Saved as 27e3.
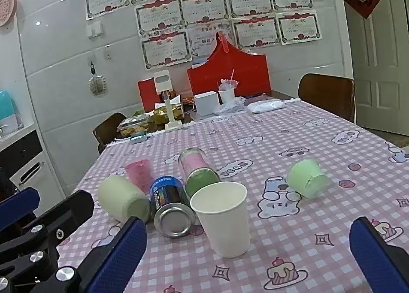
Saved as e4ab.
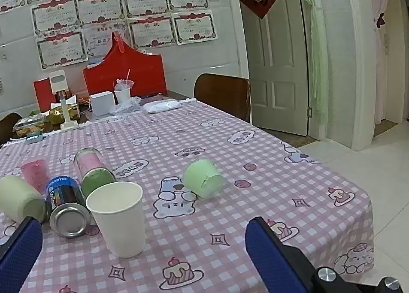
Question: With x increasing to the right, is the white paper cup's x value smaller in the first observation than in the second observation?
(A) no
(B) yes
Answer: (A)

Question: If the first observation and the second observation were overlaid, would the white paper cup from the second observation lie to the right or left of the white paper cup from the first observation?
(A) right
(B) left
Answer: (B)

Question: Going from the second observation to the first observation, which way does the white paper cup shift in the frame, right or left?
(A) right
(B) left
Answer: (A)

